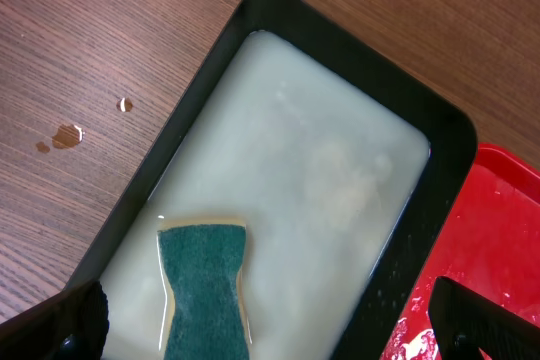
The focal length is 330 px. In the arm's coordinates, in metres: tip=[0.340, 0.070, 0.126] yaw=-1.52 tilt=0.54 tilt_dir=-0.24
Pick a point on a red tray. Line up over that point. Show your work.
Red tray: pixel (511, 248)
Spot straight below the gripper: (237, 246)
Offset right in the picture ≈ 0.232 m
Offset up in the picture ≈ -0.009 m
Picture right, in the arm's axes = (cos(yaw), sin(yaw)) = (cos(-1.52), sin(-1.52)) = (0.051, -0.999)
Picture up, in the arm's axes = (-sin(yaw), cos(yaw)) = (0.999, 0.051)
Move = offset right * picture right + offset up * picture up = 0.232 * (0.051, -0.999) + (-0.009) * (0.999, 0.051) = (0.003, -0.232) m
Target = tip + move = (0.340, 0.070) + (0.003, -0.232) = (0.343, -0.162) m
Length of the move = sqrt(0.003^2 + (-0.232)^2) = 0.232 m
Lined up before moving (within 0.02 m)? 0.232 >= 0.02, so no
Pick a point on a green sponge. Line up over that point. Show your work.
Green sponge: pixel (202, 248)
Spot straight below the gripper: (237, 246)
Offset right in the picture ≈ -0.021 m
Offset up in the picture ≈ -0.001 m
Picture right, in the arm's axes = (cos(yaw), sin(yaw)) = (cos(-1.52), sin(-1.52)) = (0.051, -0.999)
Picture up, in the arm's axes = (-sin(yaw), cos(yaw)) = (0.999, 0.051)
Move = offset right * picture right + offset up * picture up = -0.021 * (0.051, -0.999) + (-0.001) * (0.999, 0.051) = (-0.002, 0.021) m
Target = tip + move = (0.340, 0.070) + (-0.002, 0.021) = (0.338, 0.091) m
Length of the move = sqrt((-0.002)^2 + 0.021^2) = 0.021 m
Lined up before moving (within 0.02 m)? 0.021 >= 0.02, so no
